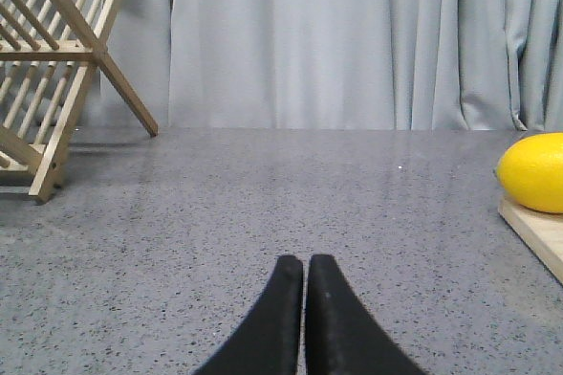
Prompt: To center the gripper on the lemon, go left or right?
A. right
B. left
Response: A.

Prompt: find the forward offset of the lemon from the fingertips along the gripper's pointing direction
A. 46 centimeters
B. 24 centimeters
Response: B.

